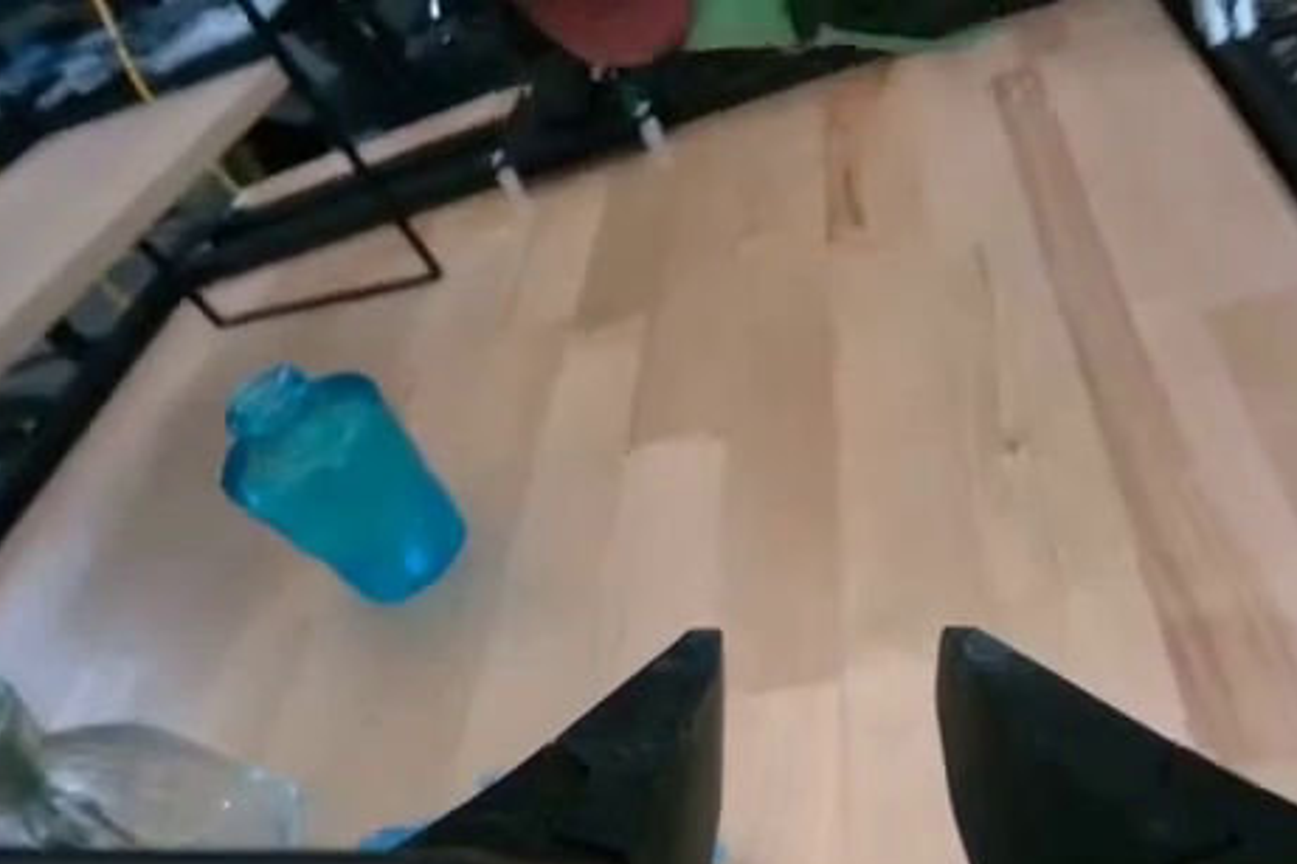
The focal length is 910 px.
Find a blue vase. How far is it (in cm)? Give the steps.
Location: (330, 477)
Opposite edges: (235, 394), (457, 552)
Size in the image = √((457 - 235)² + (552 - 394)²) = 272 px
Physical size ≈ 10.7 cm
Distance = focal length × physical size / size in the image = 910 × 10.7 / 272 = 35.8 cm
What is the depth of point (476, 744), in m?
0.33
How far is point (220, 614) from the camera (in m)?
0.43
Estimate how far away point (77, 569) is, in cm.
50.9
